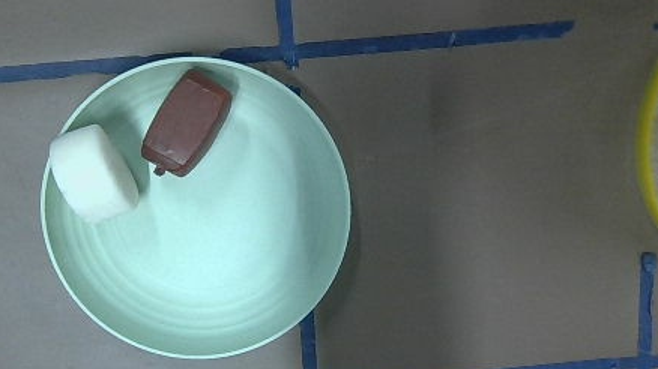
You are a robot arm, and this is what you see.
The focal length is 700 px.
need width of the bun at pixel (95,174)
Use centimeters.
4.2 centimetres
Distance of the bun at pixel (95,174) from the lens? Use centimeters.
41.6 centimetres
